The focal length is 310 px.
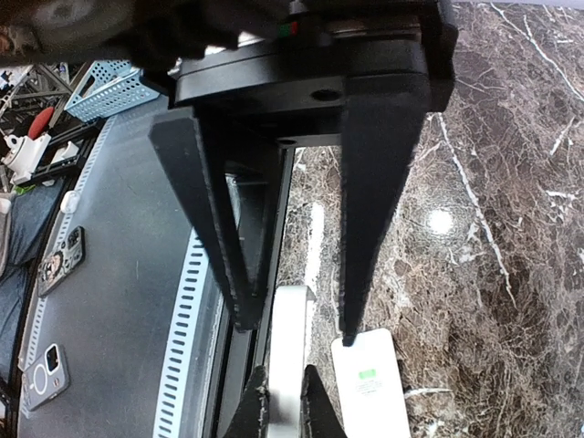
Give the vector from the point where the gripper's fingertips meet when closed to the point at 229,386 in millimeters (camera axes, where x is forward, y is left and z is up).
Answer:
(197, 57, -122)

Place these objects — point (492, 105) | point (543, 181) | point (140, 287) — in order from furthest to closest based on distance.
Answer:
point (140, 287)
point (492, 105)
point (543, 181)

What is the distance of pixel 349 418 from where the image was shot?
226 millimetres

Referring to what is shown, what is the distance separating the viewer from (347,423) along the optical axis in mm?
225

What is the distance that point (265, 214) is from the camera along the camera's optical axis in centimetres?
12.8

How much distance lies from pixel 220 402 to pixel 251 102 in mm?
309

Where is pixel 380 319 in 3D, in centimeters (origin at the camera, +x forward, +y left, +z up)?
(27.1, -9.0, -9.3)

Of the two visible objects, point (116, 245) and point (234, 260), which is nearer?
point (234, 260)

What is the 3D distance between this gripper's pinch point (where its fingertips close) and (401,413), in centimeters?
19.0

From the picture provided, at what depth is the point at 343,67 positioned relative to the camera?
6.7 centimetres

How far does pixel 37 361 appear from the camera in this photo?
1.284 feet

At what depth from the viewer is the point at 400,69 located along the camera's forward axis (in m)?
0.063

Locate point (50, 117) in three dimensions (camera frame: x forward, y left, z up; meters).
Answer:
(1.846, 1.782, 0.784)

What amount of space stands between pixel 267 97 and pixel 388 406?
0.828 feet

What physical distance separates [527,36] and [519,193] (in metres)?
0.318

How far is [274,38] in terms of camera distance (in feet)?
0.240

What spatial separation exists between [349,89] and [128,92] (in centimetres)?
66.0

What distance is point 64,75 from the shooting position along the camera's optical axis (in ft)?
7.742

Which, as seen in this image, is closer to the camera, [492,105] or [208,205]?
[208,205]

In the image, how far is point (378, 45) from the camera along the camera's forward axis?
0.064 metres

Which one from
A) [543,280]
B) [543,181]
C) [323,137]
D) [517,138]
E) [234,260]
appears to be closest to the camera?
[234,260]

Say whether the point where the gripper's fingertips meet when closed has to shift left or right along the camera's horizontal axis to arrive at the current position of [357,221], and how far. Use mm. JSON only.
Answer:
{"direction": "right", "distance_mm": 18}

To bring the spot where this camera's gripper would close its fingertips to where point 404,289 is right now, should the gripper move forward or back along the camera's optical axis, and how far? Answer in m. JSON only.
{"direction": "forward", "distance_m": 0.181}

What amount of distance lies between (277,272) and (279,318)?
0.246 meters

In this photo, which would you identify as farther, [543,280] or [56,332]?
[56,332]

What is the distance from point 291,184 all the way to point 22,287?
0.725 m

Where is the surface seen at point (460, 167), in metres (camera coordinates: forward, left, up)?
(0.303, -0.194, 0.057)
